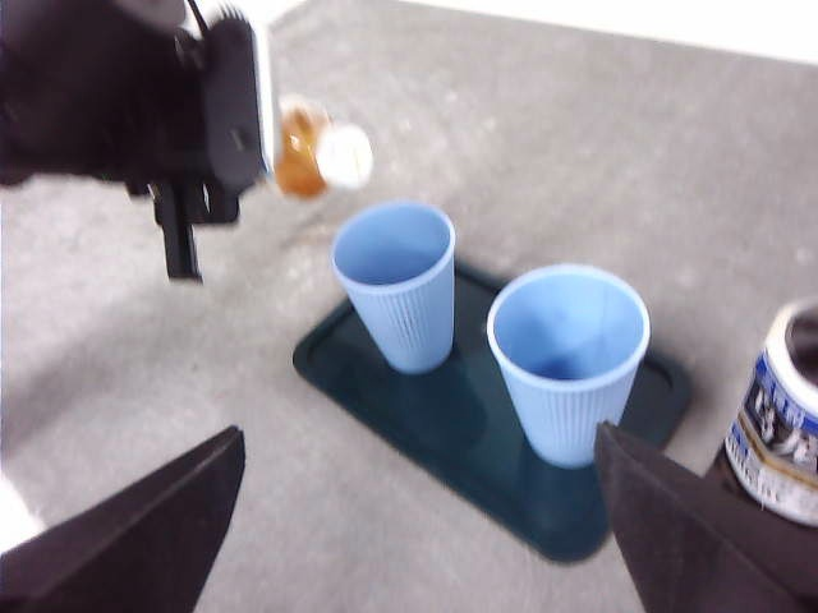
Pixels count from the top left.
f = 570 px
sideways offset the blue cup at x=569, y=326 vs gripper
right: 9.4 cm
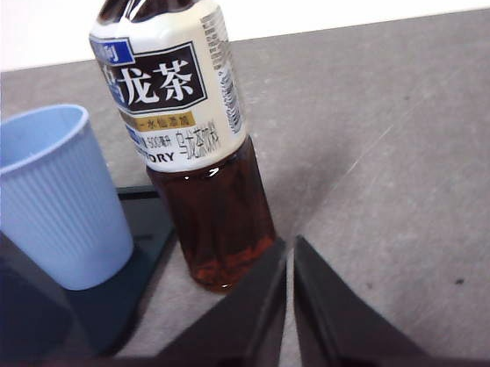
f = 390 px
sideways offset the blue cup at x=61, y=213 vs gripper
left: 13.9 cm
